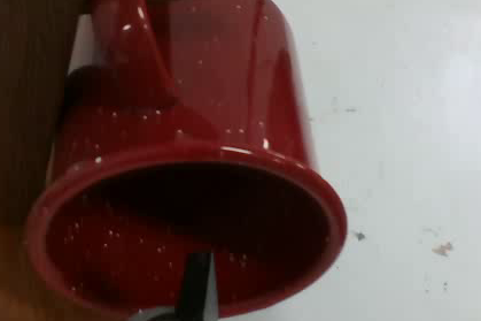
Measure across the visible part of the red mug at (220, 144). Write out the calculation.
Actual span ≈ 7.3 cm
Edge pixels: (68, 106), (314, 168)
Apparent span = √((314 − 68)² + (168 − 106)²) = 254 px
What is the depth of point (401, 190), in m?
0.366
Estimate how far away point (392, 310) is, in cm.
32.7
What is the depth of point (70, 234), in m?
0.237
